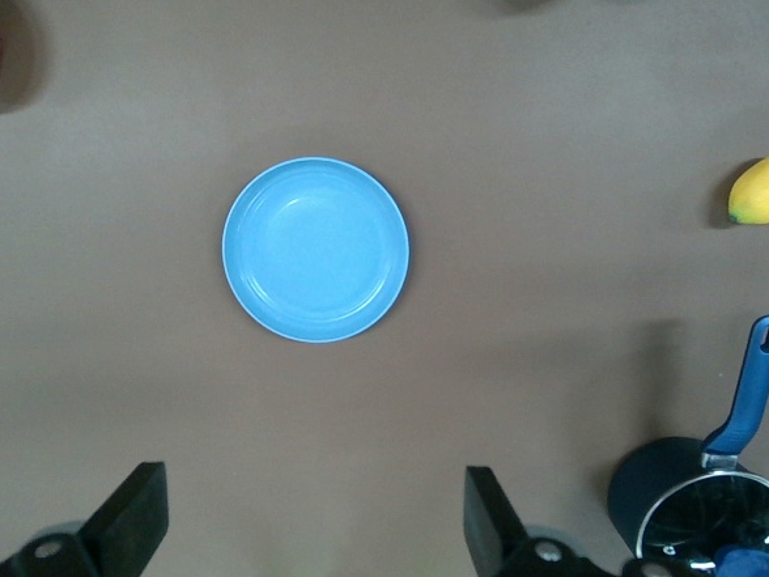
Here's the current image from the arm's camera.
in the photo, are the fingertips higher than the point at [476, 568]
yes
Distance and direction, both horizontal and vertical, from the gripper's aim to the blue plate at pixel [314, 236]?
1.1 in to the left, 3.0 in up
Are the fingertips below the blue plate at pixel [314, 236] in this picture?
yes
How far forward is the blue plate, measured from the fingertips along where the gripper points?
15.8 in
